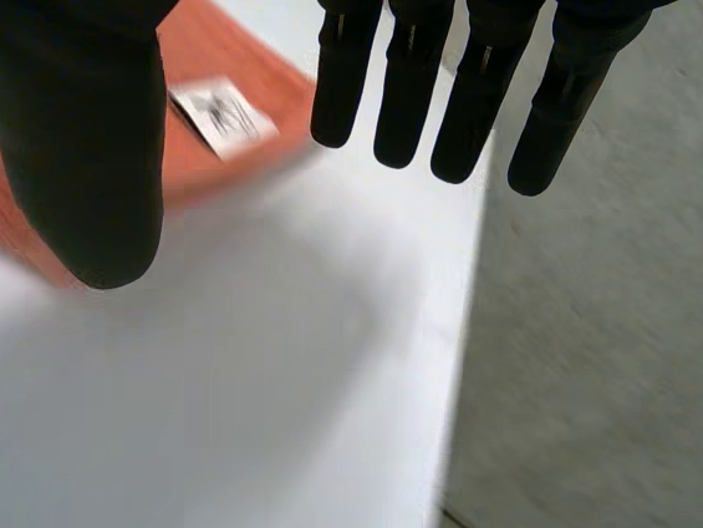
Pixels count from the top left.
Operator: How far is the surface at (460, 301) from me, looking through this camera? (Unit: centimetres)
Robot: roughly 29 centimetres
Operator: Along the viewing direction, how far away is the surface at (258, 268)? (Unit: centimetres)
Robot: roughly 20 centimetres
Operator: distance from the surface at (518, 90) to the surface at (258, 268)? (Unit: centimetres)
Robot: roughly 54 centimetres
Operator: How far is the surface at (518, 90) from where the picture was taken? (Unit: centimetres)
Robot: roughly 63 centimetres
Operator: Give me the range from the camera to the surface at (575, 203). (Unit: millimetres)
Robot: roughly 680 millimetres
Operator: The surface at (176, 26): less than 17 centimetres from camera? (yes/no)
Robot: no
